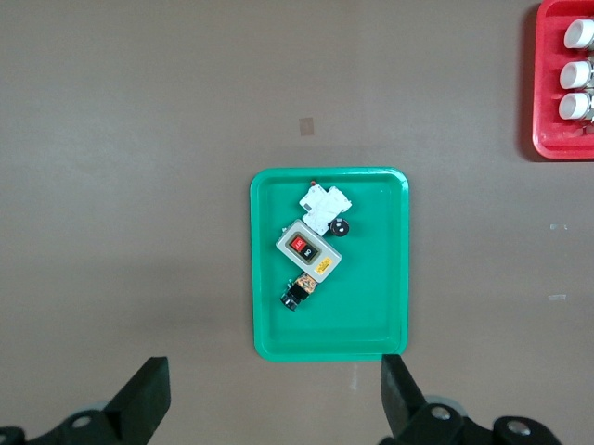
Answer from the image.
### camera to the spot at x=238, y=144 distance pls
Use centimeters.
61.4 centimeters.

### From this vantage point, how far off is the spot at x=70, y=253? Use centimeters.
63.0 centimeters.

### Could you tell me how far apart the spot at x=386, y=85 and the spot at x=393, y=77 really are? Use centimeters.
1.9 centimeters.

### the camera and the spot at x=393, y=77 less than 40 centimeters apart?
No.

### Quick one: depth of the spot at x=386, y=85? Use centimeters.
60.6 centimeters.

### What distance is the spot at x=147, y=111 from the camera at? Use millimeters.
609 millimeters.

